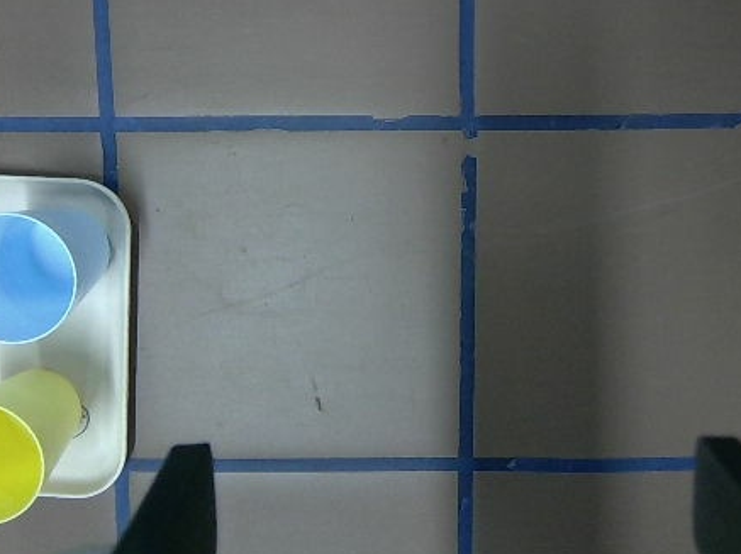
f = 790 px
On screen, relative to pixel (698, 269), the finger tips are lower.
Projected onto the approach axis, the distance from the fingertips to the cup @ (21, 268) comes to 34 cm.
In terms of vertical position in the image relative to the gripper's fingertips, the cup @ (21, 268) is further up.
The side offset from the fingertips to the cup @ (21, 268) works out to 25 cm to the left.
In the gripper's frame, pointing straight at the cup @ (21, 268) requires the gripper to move down.
